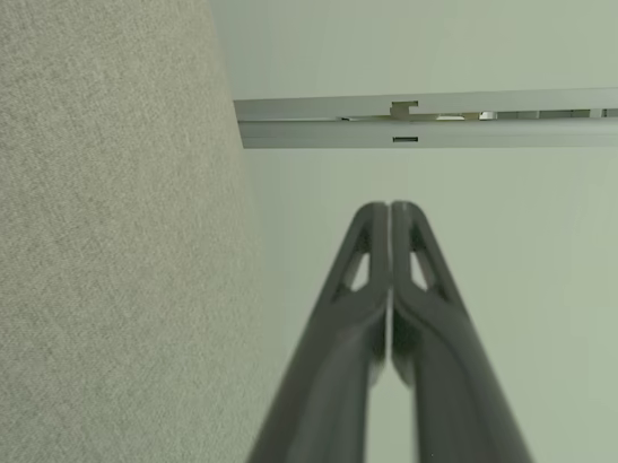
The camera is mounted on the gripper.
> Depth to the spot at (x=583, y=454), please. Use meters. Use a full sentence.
The camera is separated from the spot at (x=583, y=454) by 1.101 m.
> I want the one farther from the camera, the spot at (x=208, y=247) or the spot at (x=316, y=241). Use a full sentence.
Of the spot at (x=208, y=247) and the spot at (x=316, y=241), the more remote from the camera is the spot at (x=316, y=241).
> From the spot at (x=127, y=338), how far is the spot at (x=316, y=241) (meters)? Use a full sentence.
From the spot at (x=127, y=338) to the spot at (x=316, y=241) it is 0.600 m.
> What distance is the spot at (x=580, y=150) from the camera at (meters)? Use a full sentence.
The distance from the camera to the spot at (x=580, y=150) is 0.719 m.
